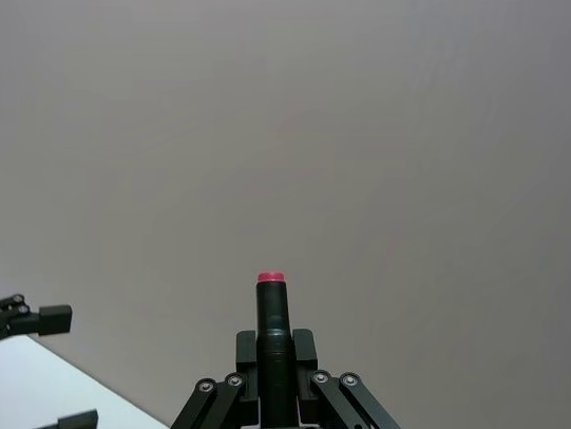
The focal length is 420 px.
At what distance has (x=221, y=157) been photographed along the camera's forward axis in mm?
383

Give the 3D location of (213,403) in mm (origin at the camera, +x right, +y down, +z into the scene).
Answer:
(-22, 57, 124)

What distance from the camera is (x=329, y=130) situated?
34.2 centimetres

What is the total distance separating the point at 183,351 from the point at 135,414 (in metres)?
0.091

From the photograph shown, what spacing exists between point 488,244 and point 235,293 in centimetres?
21.8

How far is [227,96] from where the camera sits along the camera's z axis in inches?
14.69

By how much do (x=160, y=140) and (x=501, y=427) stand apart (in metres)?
0.380

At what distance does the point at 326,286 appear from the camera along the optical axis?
0.358m

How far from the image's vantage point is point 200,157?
391 millimetres

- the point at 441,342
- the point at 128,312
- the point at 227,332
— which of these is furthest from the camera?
the point at 128,312

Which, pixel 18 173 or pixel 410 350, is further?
pixel 18 173

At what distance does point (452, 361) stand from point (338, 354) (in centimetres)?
9.1

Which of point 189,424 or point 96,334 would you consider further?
point 96,334

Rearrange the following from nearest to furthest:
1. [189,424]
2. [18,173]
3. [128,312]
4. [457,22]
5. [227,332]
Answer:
[189,424] < [457,22] < [227,332] < [128,312] < [18,173]

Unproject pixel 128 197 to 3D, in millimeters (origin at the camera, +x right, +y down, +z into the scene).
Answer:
(-165, -18, 429)

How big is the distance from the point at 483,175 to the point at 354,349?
0.566ft

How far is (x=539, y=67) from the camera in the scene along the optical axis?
0.285 meters

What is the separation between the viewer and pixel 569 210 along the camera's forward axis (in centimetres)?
28.8

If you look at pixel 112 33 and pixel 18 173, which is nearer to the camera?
pixel 112 33

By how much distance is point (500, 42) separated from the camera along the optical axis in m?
0.292

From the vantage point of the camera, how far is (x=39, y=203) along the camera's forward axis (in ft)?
1.580

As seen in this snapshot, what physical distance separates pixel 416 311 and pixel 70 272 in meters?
0.383

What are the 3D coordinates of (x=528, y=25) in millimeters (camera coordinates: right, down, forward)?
(162, -126, 285)
